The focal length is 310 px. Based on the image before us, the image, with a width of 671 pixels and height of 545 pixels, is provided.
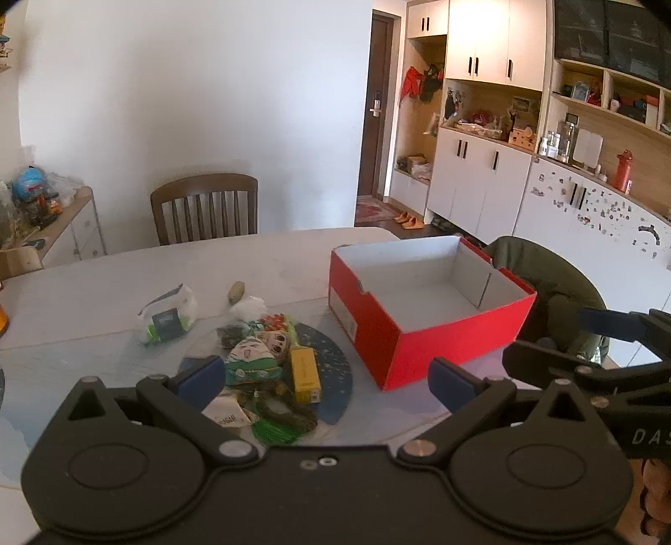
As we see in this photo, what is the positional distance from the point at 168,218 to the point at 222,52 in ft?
2.449

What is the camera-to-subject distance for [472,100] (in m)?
2.288

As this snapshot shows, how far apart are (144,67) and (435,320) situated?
4.486ft

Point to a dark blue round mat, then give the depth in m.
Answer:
(336, 377), 0.416 m

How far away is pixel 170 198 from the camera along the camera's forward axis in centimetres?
110.5

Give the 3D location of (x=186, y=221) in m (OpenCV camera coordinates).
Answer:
(-0.615, -0.273, 1.219)

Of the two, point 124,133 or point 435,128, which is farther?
point 435,128

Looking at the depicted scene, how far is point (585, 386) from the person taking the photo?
0.085 m

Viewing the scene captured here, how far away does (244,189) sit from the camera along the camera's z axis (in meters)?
1.216

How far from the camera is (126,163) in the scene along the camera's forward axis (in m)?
1.050

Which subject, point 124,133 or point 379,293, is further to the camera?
point 124,133

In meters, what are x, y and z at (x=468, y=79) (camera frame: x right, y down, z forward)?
(1.111, -1.653, 1.914)

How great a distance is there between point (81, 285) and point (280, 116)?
1067mm

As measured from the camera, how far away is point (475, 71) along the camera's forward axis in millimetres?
1821

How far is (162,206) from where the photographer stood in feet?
3.701

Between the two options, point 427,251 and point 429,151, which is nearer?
point 427,251

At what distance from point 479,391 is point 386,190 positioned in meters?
3.449

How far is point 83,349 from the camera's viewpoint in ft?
1.295
